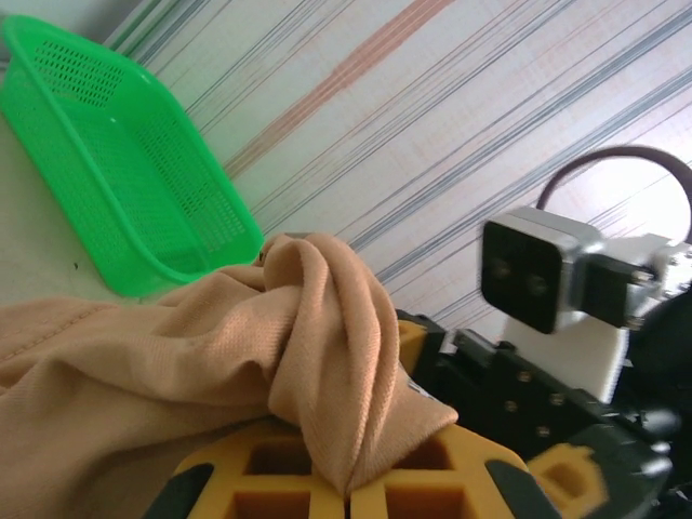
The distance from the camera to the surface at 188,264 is 0.629m.
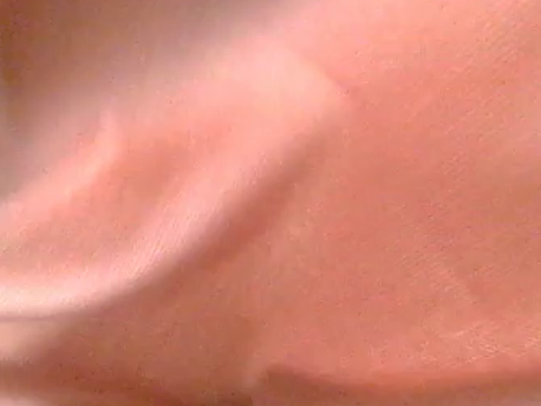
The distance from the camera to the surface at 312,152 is 0.088m.
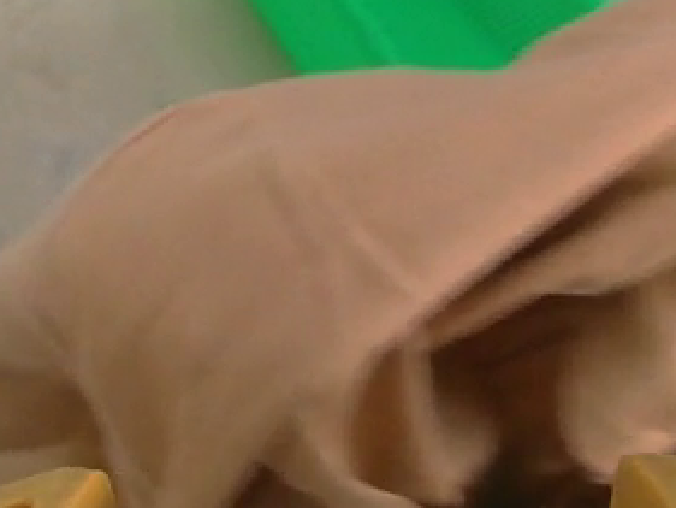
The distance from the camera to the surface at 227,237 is 0.128m.
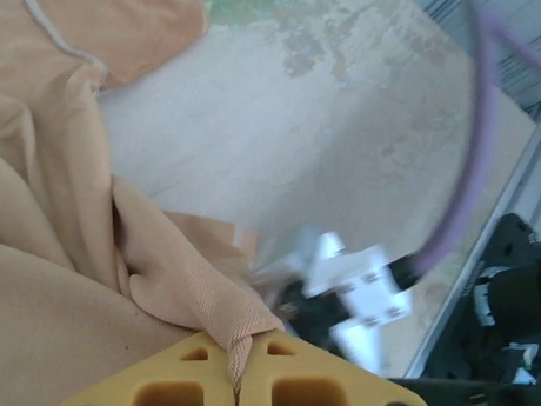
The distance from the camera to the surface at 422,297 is 0.407m.
